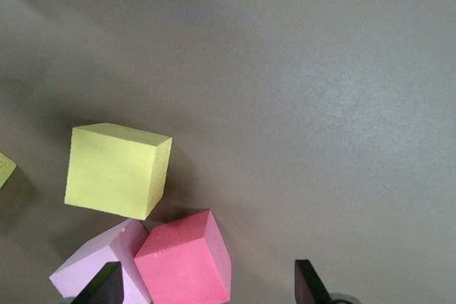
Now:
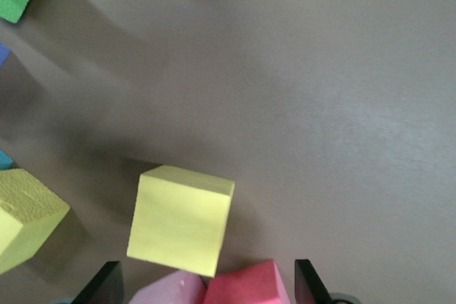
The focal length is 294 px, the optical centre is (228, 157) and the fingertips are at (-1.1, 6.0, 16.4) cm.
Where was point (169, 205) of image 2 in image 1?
[100, 156]
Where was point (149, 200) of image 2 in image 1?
[82, 151]
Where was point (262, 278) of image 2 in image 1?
[196, 224]
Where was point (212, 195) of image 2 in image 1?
[140, 146]
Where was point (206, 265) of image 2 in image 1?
[137, 209]
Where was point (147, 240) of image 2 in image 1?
[82, 188]
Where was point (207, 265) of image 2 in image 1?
[138, 210]
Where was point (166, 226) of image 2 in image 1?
[99, 175]
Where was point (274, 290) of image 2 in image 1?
[202, 232]
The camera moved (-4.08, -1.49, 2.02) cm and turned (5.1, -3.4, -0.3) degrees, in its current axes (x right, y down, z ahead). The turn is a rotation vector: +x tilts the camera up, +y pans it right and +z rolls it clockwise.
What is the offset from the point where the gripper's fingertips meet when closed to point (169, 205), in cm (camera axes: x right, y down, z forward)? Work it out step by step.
In image 1: (100, 156)
Lens distortion: small
Corrected for the turn = (100, 156) rotated by (-5.1, 3.4, 0.3) degrees = (120, 181)
Shift in x = 120 - 169 = -49 px
Pixels from centre = 120 - 228 = -108 px
Depth = (focal length * move right - pixels from centre * move ahead) / shift = (294 * (-4.08) - (-108) * 2.02) / (-49) = (-1199.52 - (-218.16)) / (-49) = -981.36 / (-49) = 20.0 cm
Right of the camera = (x - centre x) * depth / focal length = (169 - 228) * 20.0 / 294 = -4.0 cm
Down from the camera = (y - centre y) * depth / focal length = (205 - 157) * 20.0 / 294 = 3.3 cm
Offset = (right, down, depth) - fingertips = (-4.0, 3.3, 20.0) - (-1.1, 6.0, 16.4) = (-2.9, -2.7, 3.6) cm
Between the fingers? no
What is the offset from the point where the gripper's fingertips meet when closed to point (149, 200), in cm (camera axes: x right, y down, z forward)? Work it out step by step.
In image 1: (82, 151)
Lens distortion: small
Corrected for the turn = (82, 151) rotated by (-5.1, 3.4, 0.3) degrees = (103, 176)
Shift in x = 103 - 149 = -46 px
Pixels from centre = 103 - 228 = -125 px
Depth = (focal length * move right - pixels from centre * move ahead) / shift = (294 * (-4.08) - (-125) * 2.02) / (-46) = (-1199.52 - (-252.5)) / (-46) = -947.02 / (-46) = 20.6 cm
Right of the camera = (x - centre x) * depth / focal length = (149 - 228) * 20.6 / 294 = -5.5 cm
Down from the camera = (y - centre y) * depth / focal length = (200 - 157) * 20.6 / 294 = 3.0 cm
Offset = (right, down, depth) - fingertips = (-5.5, 3.0, 20.6) - (-1.1, 6.0, 16.4) = (-4.4, -3.0, 4.2) cm
Between the fingers? no
